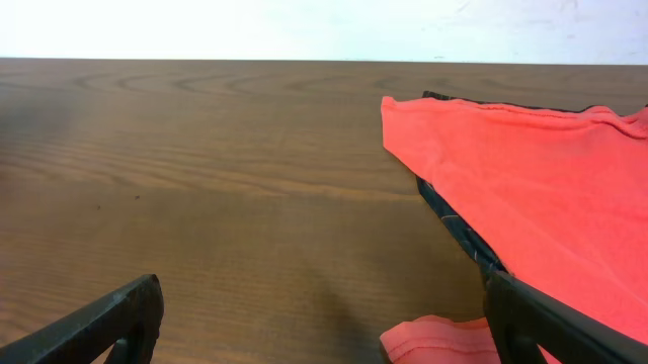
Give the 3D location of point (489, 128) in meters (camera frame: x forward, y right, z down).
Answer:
(0.395, 0.204, -0.062)

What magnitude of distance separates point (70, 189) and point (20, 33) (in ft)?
1.743

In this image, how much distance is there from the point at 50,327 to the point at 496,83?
0.568 meters

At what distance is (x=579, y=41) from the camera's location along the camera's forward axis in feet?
1.693

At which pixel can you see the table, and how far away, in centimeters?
(204,121), 45.2 centimeters

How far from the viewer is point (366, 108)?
45.9 cm

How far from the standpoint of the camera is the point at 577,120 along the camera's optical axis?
389 millimetres

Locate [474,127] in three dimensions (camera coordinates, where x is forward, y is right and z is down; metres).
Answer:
(0.397, 0.186, -0.064)

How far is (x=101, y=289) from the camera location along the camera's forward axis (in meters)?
0.265

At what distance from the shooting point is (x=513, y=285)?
82 mm

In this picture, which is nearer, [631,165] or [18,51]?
[631,165]

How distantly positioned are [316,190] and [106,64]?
0.555 metres

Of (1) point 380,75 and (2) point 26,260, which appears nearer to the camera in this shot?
(2) point 26,260

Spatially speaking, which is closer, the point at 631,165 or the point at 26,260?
the point at 26,260

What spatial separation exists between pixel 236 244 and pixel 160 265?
6.5 centimetres

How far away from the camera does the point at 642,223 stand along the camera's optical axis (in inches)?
10.95

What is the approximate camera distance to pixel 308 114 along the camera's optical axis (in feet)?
1.481

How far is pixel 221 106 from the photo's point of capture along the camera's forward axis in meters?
0.482
